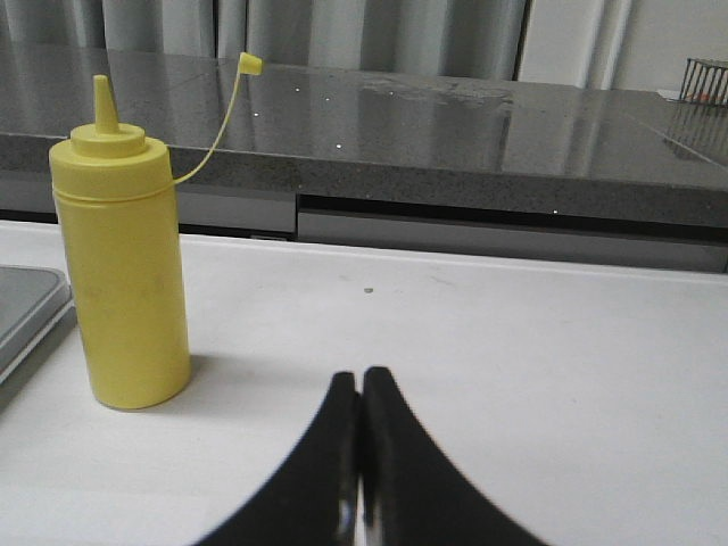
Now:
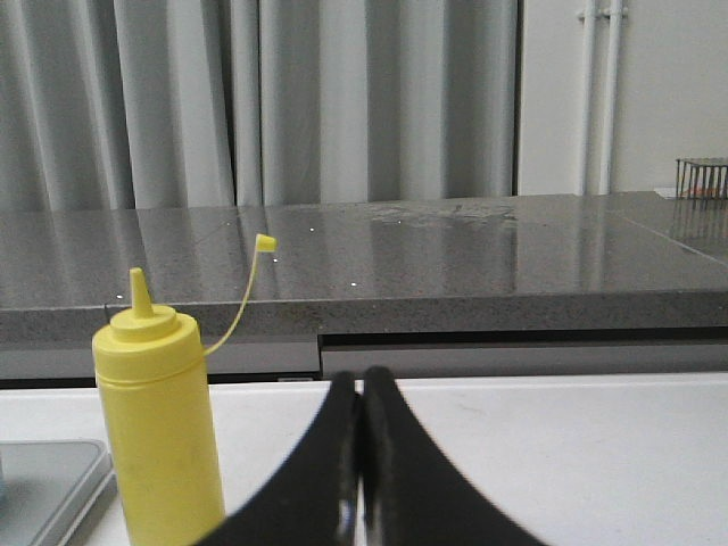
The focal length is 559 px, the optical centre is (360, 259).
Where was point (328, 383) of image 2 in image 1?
[302, 245]
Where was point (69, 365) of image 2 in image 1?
[31, 199]
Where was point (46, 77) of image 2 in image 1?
out of view
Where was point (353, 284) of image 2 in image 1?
[337, 146]
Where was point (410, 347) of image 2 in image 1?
[389, 217]
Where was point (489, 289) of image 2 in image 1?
[479, 165]
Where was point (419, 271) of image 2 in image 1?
[408, 141]
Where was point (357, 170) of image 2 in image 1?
[351, 32]
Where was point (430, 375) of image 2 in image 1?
[406, 248]
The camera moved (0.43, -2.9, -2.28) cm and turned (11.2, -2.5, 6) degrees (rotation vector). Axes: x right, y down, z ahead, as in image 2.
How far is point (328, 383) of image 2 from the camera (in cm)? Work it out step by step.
Match in image 1: (302, 245)
Lens distortion: small
Corrected for the turn = (302, 245) rotated by (-11.2, 2.5, -6) degrees = (331, 360)
Disparity in y = 360 - 383 = -23 px
Pixels from centre = 360 - 259 = 101 px
Depth = (focal length * move down - pixels from centre * move ahead) / disparity = (559 * (-2.9) - 101 * (-2.28)) / (-23) = (-1621.1 - (-230.28)) / (-23) = -1390.82 / (-23) = 60.5 cm
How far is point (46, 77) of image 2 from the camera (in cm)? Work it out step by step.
Match in image 1: out of view, so can't triangulate
Depth: about 115.6 cm
